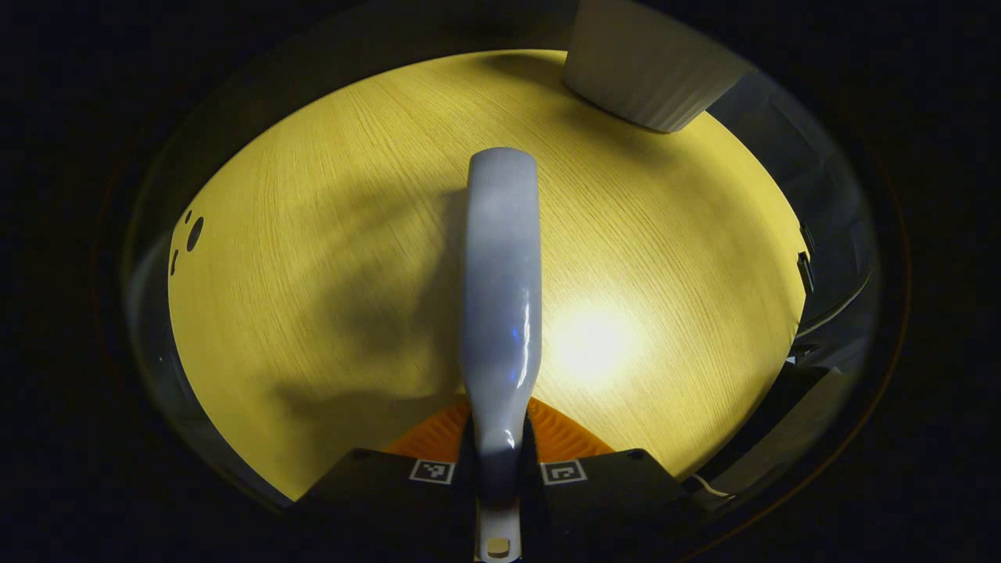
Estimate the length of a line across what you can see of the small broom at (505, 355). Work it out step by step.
Real size ≈ 3.3 cm
Edges: (460, 355), (541, 355)
Size in pixels = 541 − 460 = 81 px
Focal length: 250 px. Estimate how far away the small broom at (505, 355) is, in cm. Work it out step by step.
Depth = focal length × real size ÷ size in pixels = 250 × 3.3 ÷ 81 = 10.2 cm
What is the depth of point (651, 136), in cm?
17.4
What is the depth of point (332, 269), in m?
0.115
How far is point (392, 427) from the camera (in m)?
0.104
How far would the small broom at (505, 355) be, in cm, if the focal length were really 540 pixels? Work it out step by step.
Depth = focal length × real size ÷ size in pixels = 540 × 3.3 ÷ 81 = 22.0 cm
